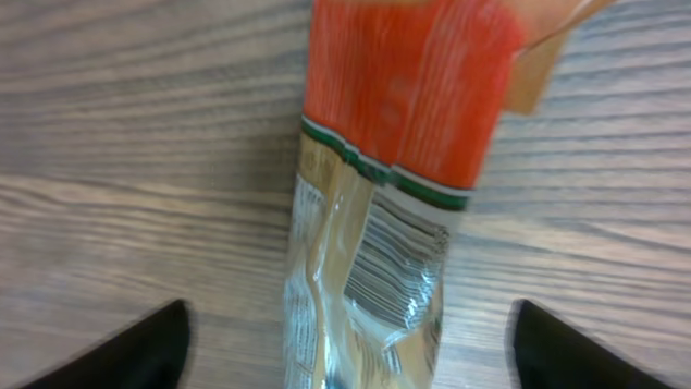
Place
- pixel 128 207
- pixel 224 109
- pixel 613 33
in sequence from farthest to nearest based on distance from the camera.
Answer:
pixel 128 207, pixel 224 109, pixel 613 33

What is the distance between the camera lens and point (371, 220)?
0.133m

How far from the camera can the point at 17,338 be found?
0.220 m

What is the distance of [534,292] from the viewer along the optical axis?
157 millimetres

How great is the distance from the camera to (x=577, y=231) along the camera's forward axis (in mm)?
145

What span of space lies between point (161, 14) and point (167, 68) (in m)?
0.020

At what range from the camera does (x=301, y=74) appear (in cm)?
14.0

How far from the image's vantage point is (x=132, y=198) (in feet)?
0.562

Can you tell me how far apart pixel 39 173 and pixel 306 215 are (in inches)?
5.50

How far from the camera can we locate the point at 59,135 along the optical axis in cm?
16.5

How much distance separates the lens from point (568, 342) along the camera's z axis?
0.071 m

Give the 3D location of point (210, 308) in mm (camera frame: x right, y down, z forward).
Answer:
(-72, 61, 188)

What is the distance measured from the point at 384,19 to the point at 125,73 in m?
0.112

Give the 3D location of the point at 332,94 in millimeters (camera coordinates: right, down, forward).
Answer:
(-5, -37, 130)

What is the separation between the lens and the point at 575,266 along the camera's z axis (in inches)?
5.91

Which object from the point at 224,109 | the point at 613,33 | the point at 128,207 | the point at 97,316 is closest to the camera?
the point at 613,33

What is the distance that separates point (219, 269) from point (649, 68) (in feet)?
0.645

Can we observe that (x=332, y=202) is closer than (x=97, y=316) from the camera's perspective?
Yes

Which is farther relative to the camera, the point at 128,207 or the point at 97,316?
the point at 97,316

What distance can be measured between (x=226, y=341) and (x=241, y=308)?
0.026 metres

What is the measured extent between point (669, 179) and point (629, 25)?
6.0 centimetres

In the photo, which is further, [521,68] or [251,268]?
[251,268]

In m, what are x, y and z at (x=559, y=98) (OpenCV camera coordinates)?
(0.079, -0.035, 0.129)
